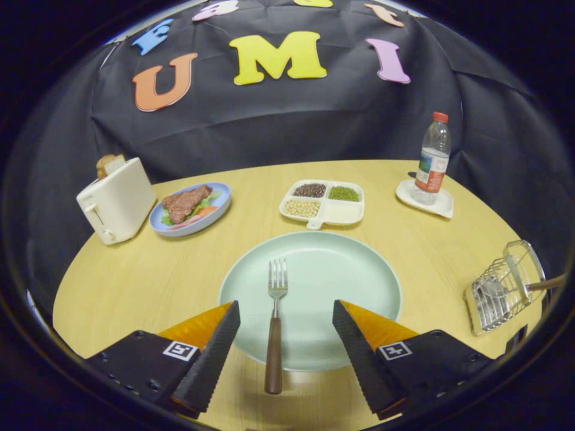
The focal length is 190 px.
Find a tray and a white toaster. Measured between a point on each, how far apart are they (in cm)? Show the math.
Tray: pixel (339, 213), depth ≈ 34.8 cm
White toaster: pixel (134, 198), depth ≈ 33.4 cm
Difference across the image ≈ 45.9 cm
Depth difference = 34.8 - 33.4 = 1.4 cm
Straight-line distance = √(difference across the image² + depth difference²) = √(45.9² + 1.4²) = 45.9 cm
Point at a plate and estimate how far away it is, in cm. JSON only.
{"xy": [339, 270], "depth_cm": 24.1}
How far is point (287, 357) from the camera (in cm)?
14.3
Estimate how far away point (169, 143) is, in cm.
61.2
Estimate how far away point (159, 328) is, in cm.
17.0
